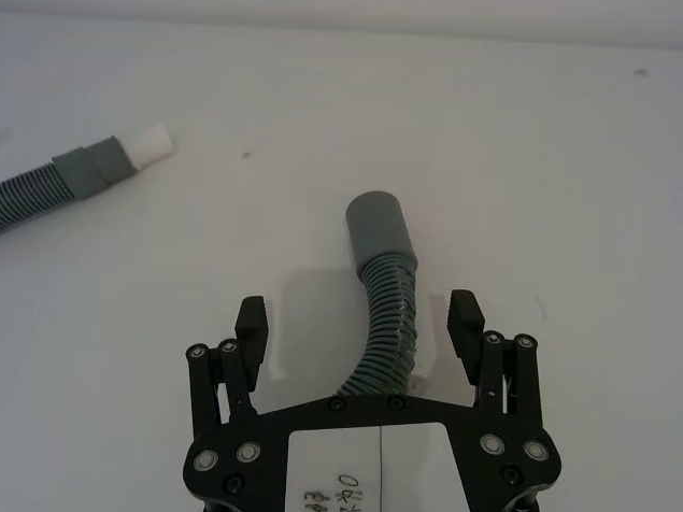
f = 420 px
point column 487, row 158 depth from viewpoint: 23.0 cm.
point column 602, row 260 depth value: 18.9 cm.
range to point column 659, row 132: 22.8 cm.
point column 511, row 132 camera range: 24.0 cm.
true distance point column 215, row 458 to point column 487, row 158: 19.9 cm.
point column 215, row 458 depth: 9.9 cm.
